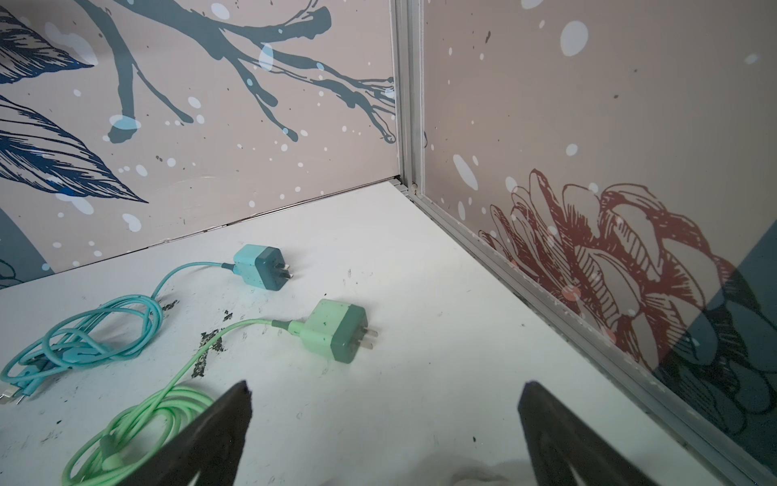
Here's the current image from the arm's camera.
The lateral move that lines the hand up with the teal plug at (260,265) is 131 mm to the left.
The teal plug at (260,265) lies ahead of the gripper tips, along the gripper axis, by 175 mm.
